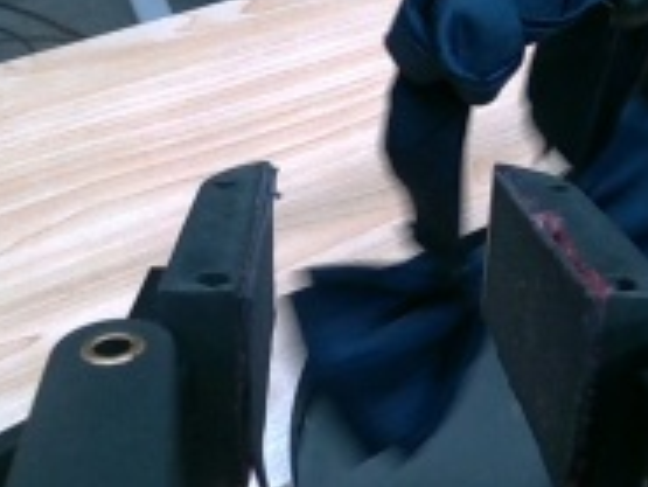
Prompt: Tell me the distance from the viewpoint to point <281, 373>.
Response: 28.5 cm

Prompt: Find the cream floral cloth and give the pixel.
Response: No cream floral cloth in view, so I can't say.

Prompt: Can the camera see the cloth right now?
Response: yes

